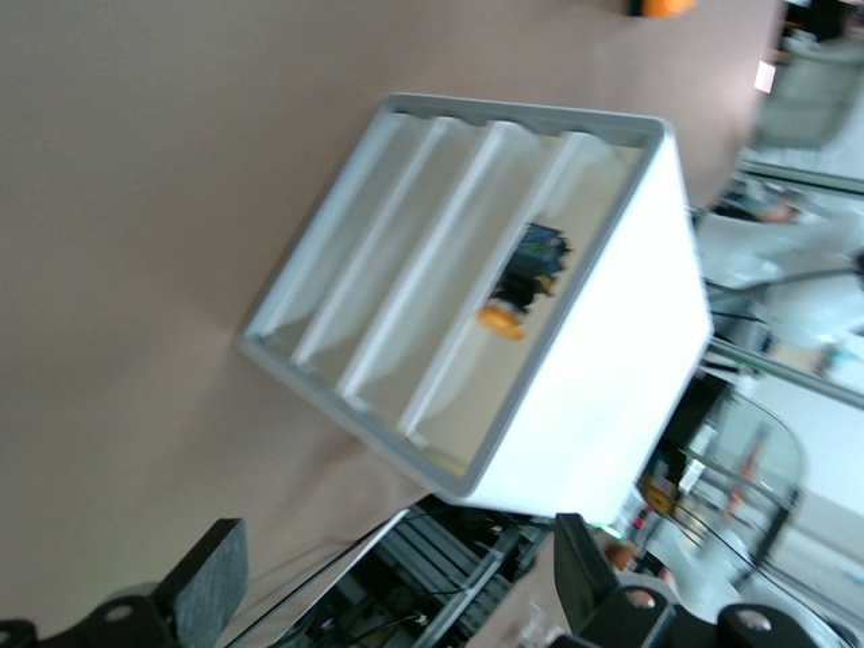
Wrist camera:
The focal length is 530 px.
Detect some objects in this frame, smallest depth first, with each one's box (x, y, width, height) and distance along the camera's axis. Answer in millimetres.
1. orange black object: [478, 223, 92, 117]; 363 mm
2. white divided storage box: [242, 94, 468, 427]; 455 mm

